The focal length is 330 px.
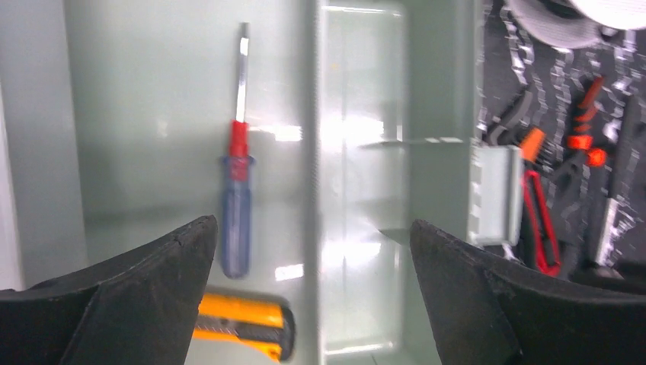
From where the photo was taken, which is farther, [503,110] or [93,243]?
[503,110]

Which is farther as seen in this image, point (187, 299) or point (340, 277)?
point (340, 277)

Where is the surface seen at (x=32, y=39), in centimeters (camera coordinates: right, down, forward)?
(-10.7, -5.5, 12.2)

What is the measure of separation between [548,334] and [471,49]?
0.867ft

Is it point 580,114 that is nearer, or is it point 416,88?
point 416,88

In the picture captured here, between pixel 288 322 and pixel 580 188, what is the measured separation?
42.4cm

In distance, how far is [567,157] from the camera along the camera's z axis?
1.365 ft

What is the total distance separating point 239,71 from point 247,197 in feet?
0.268

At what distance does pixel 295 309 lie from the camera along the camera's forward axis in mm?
235

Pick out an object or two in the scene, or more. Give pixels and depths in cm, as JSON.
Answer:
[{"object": "yellow knife", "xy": [239, 328], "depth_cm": 22.0}, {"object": "screwdriver", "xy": [238, 198], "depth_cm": 21.1}]

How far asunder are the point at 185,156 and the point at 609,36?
518 millimetres

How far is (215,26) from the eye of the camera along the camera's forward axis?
8.14 inches

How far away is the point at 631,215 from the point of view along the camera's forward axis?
44.3 cm

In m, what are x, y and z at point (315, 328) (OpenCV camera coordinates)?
(-0.001, 0.095, 0.217)

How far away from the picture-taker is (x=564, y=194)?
1.380 feet

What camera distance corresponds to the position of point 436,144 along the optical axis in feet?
1.035

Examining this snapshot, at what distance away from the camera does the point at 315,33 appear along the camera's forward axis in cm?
19.7

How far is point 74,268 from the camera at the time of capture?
0.480 ft
